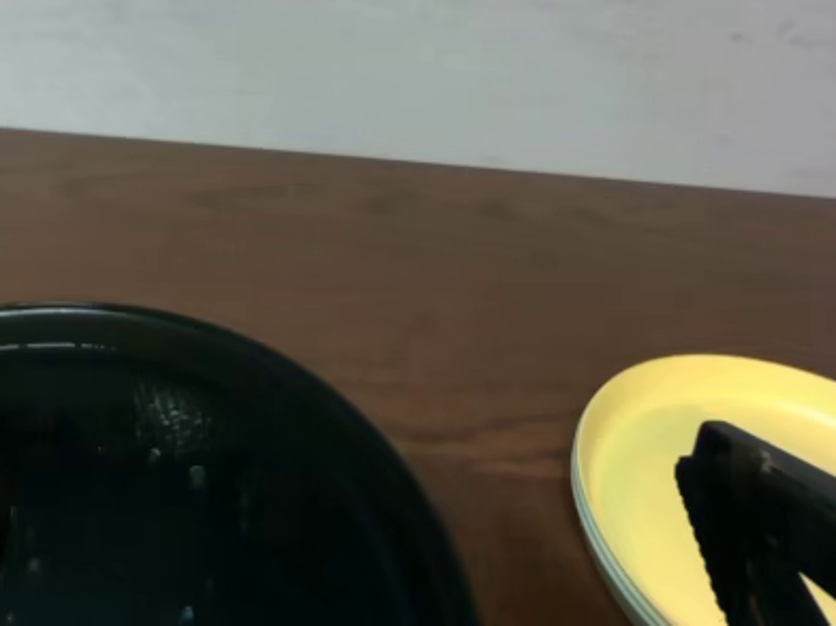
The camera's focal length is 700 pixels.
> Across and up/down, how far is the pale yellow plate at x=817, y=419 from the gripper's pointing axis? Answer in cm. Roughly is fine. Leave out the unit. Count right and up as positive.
24, -15
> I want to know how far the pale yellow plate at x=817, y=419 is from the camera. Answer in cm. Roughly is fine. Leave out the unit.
34
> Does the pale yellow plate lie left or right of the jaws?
right
